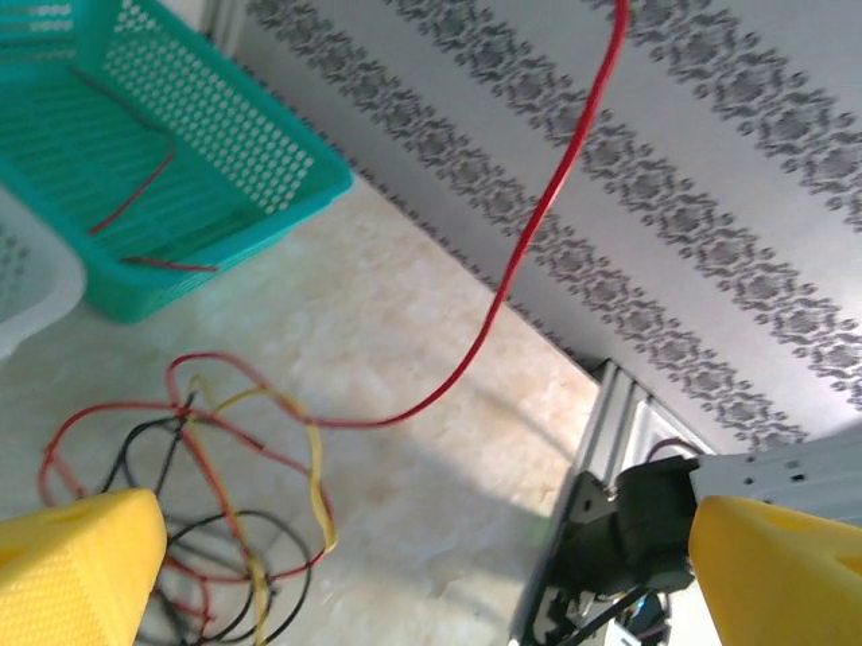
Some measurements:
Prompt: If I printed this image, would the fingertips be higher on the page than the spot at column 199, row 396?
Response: no

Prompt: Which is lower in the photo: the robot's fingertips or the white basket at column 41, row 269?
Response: the robot's fingertips

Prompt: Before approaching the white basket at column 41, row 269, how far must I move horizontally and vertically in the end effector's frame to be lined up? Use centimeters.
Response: left by 22.7 cm and down by 3.3 cm

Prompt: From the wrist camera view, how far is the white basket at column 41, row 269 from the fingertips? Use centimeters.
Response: 31.9 cm

